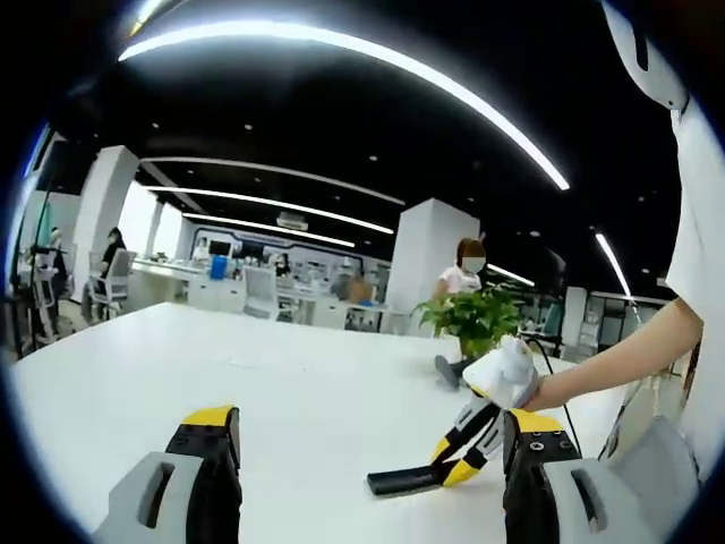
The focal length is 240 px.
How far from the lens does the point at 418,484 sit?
22.4 centimetres

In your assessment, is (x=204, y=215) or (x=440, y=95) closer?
(x=440, y=95)

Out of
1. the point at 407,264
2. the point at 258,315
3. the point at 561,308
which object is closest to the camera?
the point at 561,308

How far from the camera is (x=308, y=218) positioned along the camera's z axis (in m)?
4.877

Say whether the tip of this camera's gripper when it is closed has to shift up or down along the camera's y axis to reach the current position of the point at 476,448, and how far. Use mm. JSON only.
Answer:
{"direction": "down", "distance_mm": 144}

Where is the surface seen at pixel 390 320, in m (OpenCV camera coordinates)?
(0.221, 0.422, 3.586)

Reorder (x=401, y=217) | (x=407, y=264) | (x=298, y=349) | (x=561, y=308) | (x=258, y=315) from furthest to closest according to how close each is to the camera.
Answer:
(x=401, y=217) > (x=407, y=264) > (x=258, y=315) > (x=561, y=308) > (x=298, y=349)

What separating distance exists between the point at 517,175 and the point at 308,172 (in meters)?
2.781

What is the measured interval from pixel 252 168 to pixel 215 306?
2.212 metres

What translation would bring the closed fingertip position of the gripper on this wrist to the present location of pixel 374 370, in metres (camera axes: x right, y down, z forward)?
(-0.001, 0.181, 0.563)

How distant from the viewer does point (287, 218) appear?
480.0cm

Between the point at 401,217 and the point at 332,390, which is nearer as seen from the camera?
the point at 332,390

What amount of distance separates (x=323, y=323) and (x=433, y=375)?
221.5 cm

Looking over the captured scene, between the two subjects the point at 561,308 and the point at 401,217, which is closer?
the point at 561,308

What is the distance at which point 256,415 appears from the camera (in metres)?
0.322

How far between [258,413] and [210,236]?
5.446m

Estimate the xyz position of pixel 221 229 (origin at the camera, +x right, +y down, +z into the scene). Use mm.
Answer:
(-3379, -1374, 4337)

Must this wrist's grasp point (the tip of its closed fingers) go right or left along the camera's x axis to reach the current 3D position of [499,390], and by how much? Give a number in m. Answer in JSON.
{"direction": "right", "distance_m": 0.137}

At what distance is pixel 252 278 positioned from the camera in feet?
6.604

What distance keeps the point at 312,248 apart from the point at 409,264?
2.215 meters

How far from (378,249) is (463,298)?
4.343 meters

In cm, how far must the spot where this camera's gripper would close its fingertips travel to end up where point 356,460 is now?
23.8

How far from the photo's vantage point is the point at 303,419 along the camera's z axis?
0.351m

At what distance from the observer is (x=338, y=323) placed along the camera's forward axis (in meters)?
2.827

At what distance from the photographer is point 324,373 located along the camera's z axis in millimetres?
588

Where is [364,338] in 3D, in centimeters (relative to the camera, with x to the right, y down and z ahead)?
(-5.4, 21.9, 112.5)

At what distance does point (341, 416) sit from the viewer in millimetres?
392
